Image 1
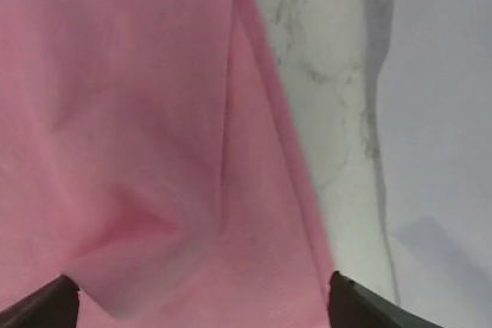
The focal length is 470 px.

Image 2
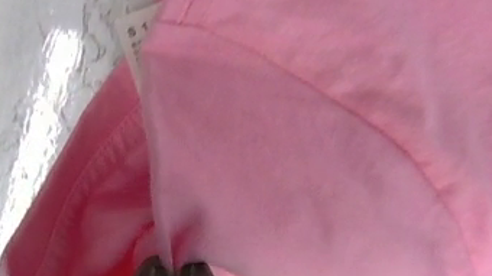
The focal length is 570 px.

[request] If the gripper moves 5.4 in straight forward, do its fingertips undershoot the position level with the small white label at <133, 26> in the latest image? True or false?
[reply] false
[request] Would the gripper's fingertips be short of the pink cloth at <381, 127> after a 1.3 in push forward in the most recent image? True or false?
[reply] true
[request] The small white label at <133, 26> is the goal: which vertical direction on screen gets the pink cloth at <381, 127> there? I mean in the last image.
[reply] up
